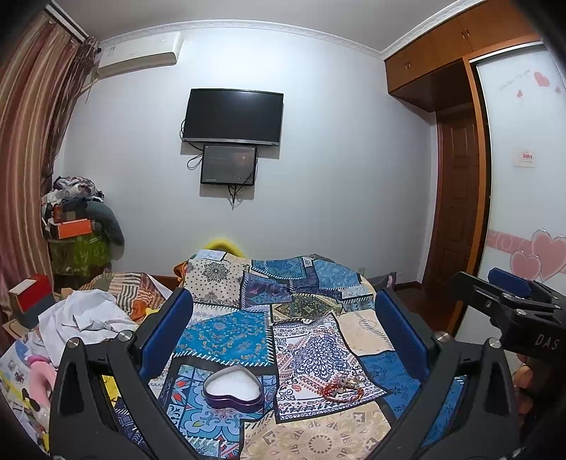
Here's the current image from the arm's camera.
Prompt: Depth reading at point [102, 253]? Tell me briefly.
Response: Depth: 1.27 metres.

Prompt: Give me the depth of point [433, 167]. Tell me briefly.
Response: 1.93 metres or so.

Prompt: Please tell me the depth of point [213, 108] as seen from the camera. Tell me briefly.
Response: 1.40 metres from the camera.

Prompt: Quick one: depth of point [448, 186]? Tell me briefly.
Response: 1.73 metres.

